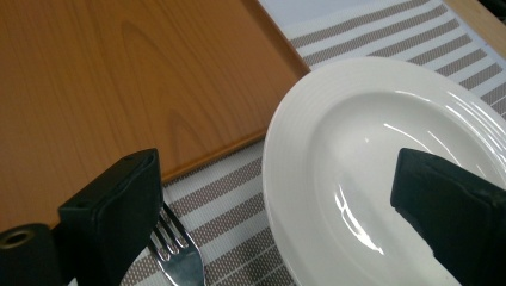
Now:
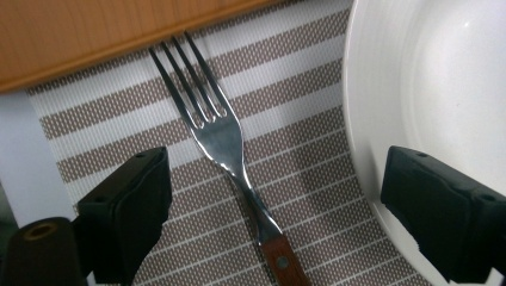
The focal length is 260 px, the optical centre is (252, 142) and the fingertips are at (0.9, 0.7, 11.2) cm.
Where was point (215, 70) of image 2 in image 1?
[176, 211]
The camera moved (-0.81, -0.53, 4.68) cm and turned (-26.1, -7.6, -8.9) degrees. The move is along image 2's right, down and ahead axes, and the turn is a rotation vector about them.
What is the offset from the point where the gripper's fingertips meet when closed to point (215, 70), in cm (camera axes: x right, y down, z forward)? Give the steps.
Match in image 1: (176, 211)
Lens distortion: small
Corrected for the turn = (176, 211) rotated by (26.1, 7.6, 8.9) degrees = (213, 81)
Parallax in y = 81 - 70 = 11 px
Pixels from centre = 81 - 142 = -61 px
Depth = (focal length × move down - pixels from centre × move ahead) / parallax = (260 × (-0.53) - (-61) × 4.68) / 11 = (-137.8 - (-285.48)) / 11 = 147.68 / 11 = 13.4 cm
Right of the camera = (x - centre x) × depth / focal length = (215 - 252) × 13.4 / 260 = -1.9 cm
Down from the camera = (y - centre y) × depth / focal length = (70 - 142) × 13.4 / 260 = -3.7 cm
From the fingertips = (right, down, depth) - fingertips = (-1.9, -3.7, 13.4) - (0.9, 0.7, 11.2) = (-2.8, -4.4, 2.2) cm
Between the fingers? no
